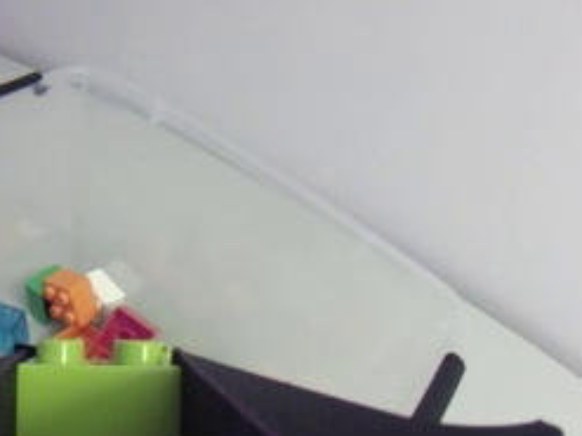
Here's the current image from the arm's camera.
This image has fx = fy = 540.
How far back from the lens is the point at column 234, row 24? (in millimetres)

516

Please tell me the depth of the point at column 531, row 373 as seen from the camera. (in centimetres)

50.0

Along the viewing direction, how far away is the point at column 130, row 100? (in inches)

12.2

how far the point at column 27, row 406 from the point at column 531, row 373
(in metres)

0.528

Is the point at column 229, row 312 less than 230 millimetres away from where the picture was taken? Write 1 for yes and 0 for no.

0

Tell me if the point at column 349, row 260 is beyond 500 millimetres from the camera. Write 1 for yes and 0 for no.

0

